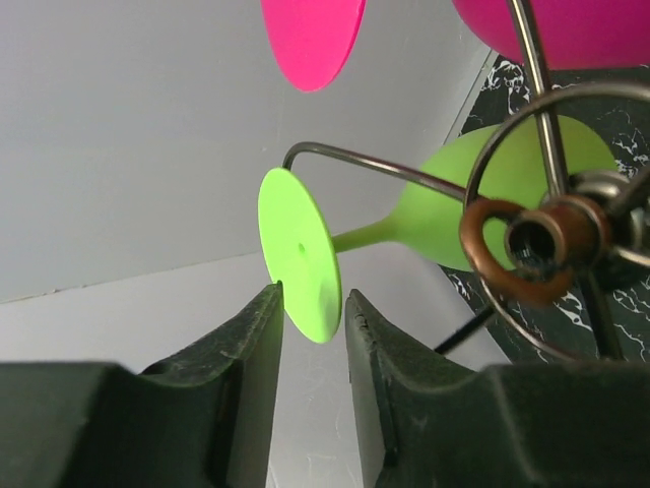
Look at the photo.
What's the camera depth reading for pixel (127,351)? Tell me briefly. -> 0.462 meters, roughly.
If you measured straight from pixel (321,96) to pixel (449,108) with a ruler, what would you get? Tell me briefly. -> Around 0.182 meters.
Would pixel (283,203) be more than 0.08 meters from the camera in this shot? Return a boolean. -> True
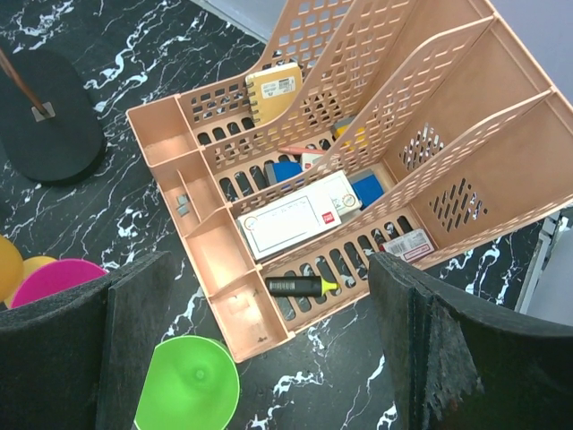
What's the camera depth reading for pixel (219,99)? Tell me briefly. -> 0.487 meters, roughly.
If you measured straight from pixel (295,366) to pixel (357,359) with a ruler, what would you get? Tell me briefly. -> Around 0.082 meters.
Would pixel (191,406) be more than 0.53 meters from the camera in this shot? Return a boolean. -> False
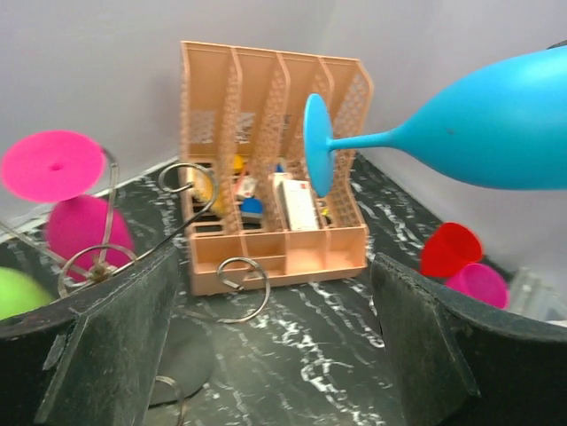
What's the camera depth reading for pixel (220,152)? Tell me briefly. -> 0.736 meters, roughly.
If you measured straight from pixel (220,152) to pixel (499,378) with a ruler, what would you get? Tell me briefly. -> Around 0.712 meters.
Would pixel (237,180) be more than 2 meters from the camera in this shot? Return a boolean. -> False
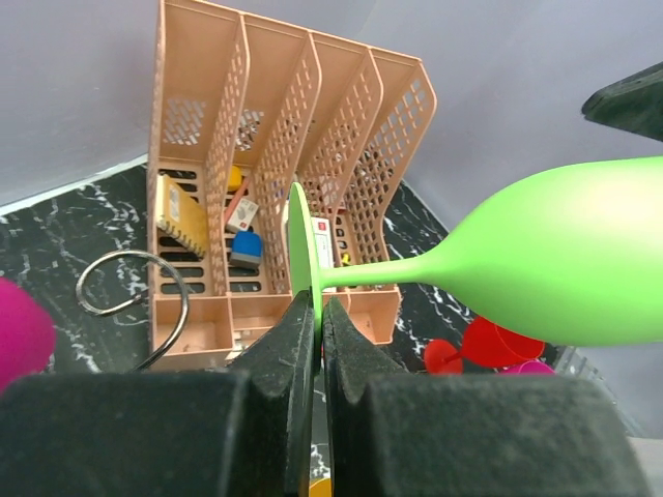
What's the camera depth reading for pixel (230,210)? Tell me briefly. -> 0.617 meters, roughly.
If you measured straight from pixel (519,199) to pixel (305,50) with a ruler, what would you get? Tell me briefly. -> Around 0.398 meters.
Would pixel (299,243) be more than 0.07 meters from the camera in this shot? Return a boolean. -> True
